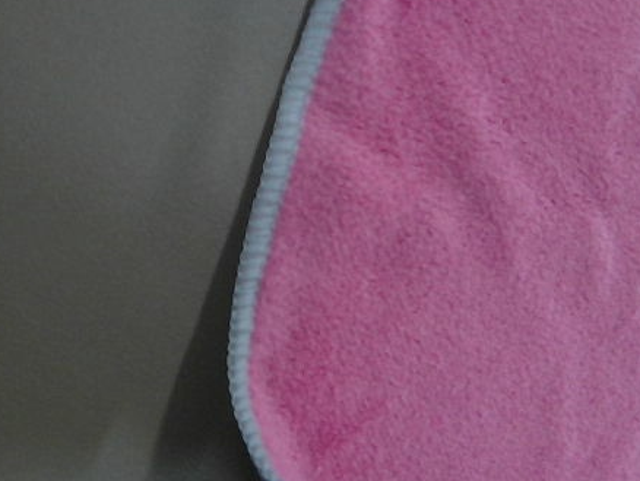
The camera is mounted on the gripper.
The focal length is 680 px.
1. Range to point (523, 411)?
0.203 metres, roughly.
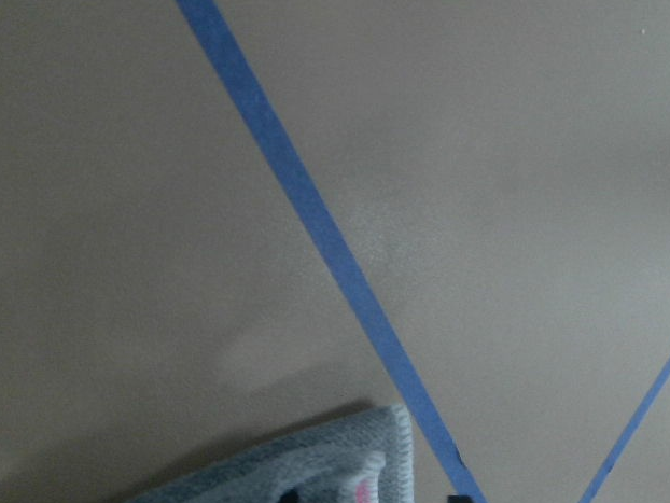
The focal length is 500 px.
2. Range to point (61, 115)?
0.124 metres, roughly.
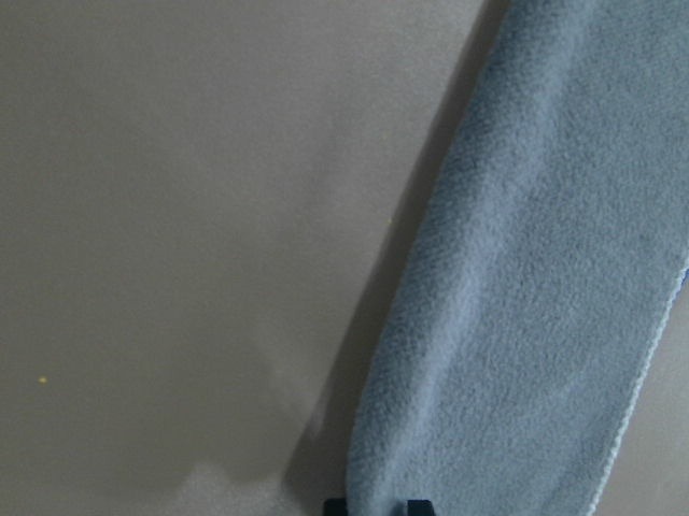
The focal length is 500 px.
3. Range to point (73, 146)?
0.114 metres, roughly.
